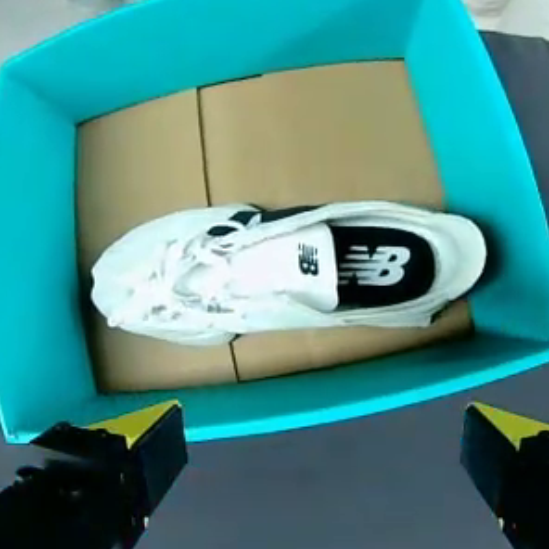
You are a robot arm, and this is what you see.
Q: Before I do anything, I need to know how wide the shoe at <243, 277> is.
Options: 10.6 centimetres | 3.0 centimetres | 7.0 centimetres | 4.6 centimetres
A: 7.0 centimetres
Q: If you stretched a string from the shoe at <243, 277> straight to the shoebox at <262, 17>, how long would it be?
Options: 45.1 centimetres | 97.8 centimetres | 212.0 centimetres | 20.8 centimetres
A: 20.8 centimetres
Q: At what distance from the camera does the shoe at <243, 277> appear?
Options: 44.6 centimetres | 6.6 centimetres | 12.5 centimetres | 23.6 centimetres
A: 23.6 centimetres
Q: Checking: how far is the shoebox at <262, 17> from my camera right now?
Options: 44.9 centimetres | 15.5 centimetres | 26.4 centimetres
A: 26.4 centimetres
